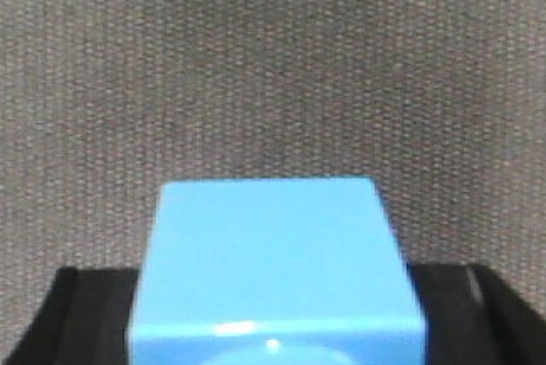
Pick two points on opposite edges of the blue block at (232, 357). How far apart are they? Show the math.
True span ≈ 2.9 cm
Edges: (130, 358), (422, 356)
Span in pixels = √((422 − 130)² + (358 − 356)²) = 292 px
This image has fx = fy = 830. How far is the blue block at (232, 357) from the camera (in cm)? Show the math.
Distance from the camera = focal length × true span / span in pixels = 830 × 2.9 / 292 = 8.2 cm
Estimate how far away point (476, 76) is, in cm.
19.7
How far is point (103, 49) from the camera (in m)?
0.198
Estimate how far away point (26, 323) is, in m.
0.203
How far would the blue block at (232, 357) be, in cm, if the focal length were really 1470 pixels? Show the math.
Distance from the camera = focal length × true span / span in pixels = 1470 × 2.9 / 292 = 14.6 cm
